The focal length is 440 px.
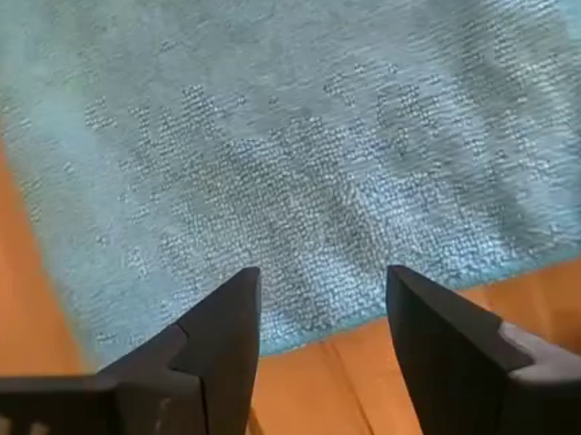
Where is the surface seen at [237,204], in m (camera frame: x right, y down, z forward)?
(-0.019, -0.005, 0.154)

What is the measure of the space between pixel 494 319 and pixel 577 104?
0.328 ft

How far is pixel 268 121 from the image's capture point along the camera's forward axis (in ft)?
0.50

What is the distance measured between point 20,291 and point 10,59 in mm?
89

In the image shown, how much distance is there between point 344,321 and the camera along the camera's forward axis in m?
0.15

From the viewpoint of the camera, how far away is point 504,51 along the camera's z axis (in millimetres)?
141

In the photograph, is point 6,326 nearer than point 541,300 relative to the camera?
No

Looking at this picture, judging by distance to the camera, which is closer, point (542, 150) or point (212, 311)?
point (212, 311)

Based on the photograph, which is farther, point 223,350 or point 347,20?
point 347,20

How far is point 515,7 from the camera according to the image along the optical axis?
0.14 metres

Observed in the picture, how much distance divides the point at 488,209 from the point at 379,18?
0.241 ft

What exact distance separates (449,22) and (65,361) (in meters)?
0.18

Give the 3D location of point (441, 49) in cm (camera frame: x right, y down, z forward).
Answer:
(5.0, -5.6, 14.3)

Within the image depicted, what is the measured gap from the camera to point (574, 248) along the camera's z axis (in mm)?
140

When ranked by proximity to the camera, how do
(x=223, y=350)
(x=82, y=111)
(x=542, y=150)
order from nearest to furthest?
(x=223, y=350)
(x=542, y=150)
(x=82, y=111)

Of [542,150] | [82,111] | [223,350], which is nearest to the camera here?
[223,350]

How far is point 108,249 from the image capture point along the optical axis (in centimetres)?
16.0

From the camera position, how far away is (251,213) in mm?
153

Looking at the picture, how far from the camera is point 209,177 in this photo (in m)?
0.15

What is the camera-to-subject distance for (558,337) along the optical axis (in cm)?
14.1

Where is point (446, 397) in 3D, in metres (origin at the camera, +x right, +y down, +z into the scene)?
(0.027, 0.031, 0.075)
